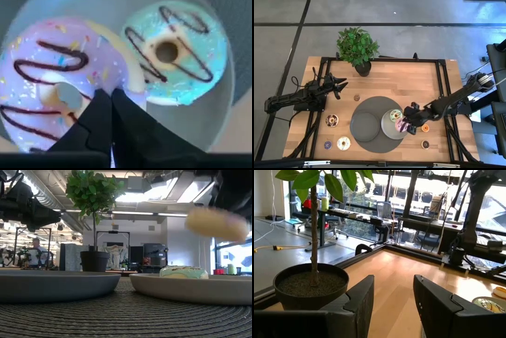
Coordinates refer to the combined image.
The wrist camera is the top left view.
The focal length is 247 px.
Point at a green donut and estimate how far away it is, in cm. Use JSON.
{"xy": [174, 51], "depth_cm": 19.5}
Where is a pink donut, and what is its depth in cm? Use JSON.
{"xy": [49, 85], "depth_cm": 12.5}
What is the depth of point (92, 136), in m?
0.066
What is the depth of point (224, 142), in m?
0.198
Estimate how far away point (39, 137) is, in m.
0.126
